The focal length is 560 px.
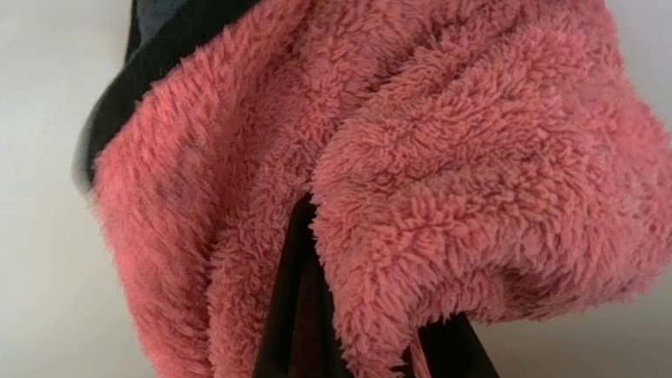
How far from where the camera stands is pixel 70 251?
17.9 centimetres

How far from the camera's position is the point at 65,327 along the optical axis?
0.181m

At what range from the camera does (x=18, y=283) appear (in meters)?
0.182

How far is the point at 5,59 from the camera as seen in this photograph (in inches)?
6.91

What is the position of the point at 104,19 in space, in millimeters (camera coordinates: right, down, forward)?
(-71, -51, 171)

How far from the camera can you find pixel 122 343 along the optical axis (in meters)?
0.180

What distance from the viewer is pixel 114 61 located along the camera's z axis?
17.2 cm

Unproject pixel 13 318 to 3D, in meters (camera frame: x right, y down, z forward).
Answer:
(-0.110, 0.044, 0.182)

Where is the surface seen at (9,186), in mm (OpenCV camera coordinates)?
(-108, -1, 180)

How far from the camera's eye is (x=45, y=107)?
0.578 ft

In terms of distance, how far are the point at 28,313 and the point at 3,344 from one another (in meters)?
0.015

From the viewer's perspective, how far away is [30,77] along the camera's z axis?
176mm

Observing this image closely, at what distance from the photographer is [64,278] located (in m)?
0.180
